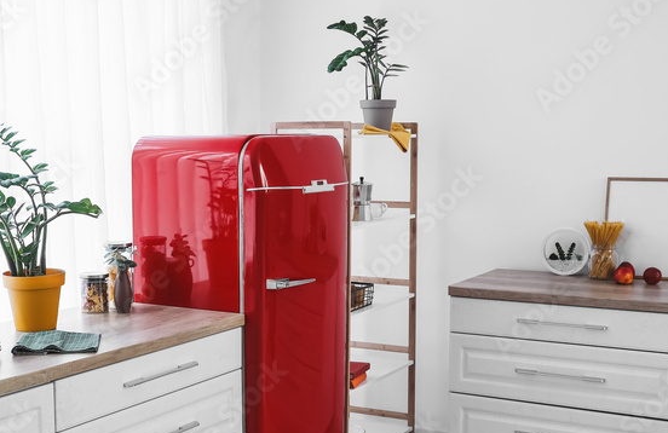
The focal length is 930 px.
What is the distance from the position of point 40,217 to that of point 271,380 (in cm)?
95

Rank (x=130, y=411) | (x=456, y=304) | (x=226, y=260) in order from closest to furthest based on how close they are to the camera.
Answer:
(x=130, y=411) < (x=226, y=260) < (x=456, y=304)

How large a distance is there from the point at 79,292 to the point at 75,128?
0.59m

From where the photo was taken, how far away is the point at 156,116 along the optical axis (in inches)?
150

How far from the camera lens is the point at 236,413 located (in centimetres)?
302

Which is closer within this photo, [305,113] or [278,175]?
[278,175]

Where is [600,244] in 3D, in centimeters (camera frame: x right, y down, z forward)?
(107, 12, 384)

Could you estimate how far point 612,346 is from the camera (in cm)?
345

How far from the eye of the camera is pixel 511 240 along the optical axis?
4112mm

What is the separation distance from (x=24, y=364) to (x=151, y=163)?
1039 mm

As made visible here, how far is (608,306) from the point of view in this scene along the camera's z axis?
3.43 meters

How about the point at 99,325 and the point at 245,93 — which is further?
the point at 245,93

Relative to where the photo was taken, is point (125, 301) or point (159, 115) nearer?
point (125, 301)

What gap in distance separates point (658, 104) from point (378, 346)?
1.57 m

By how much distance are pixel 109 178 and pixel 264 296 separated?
90 centimetres

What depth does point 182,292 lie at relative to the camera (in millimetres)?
3139

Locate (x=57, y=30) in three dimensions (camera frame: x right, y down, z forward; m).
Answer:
(-0.97, -0.65, 3.26)

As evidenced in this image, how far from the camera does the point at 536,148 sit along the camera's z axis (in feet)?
13.3

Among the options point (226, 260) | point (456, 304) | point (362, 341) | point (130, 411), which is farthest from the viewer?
point (362, 341)

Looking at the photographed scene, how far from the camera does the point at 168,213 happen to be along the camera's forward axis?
10.3ft

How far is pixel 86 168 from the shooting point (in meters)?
3.39

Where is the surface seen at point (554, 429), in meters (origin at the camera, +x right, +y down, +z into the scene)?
(0.83, 0.81, 3.55)

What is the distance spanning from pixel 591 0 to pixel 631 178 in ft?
2.43
